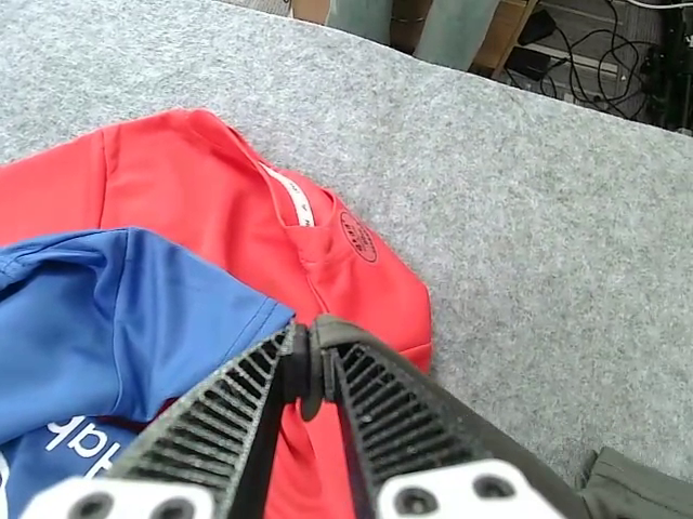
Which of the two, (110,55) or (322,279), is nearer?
(322,279)

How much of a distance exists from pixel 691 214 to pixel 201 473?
334 mm

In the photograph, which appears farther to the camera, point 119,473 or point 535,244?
point 535,244

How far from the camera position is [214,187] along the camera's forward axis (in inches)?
11.25

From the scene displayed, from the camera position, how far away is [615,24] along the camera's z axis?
3.816ft

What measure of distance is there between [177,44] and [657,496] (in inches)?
15.35

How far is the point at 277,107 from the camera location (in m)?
0.318

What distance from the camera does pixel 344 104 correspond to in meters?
0.320

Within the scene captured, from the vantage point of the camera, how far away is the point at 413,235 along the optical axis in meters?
0.298

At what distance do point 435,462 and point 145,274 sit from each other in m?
0.207

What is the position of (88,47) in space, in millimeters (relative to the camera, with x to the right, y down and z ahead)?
(-173, -145, 329)

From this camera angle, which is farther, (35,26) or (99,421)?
(35,26)

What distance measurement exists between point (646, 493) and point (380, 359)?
218mm

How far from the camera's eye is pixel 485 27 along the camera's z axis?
84.1cm

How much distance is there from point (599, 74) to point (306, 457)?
46.60 inches

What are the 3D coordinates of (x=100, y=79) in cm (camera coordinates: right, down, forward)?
(-16.0, -11.9, 32.1)

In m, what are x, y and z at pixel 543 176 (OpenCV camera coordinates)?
(0.125, -0.054, 0.311)

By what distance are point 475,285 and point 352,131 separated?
0.409 ft

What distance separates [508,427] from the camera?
0.885ft

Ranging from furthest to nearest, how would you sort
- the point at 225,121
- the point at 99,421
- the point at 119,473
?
the point at 225,121, the point at 99,421, the point at 119,473

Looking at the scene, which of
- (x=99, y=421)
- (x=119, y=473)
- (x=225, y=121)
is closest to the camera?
(x=119, y=473)

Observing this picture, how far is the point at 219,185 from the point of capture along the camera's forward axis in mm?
287

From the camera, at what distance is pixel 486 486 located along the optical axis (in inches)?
3.04
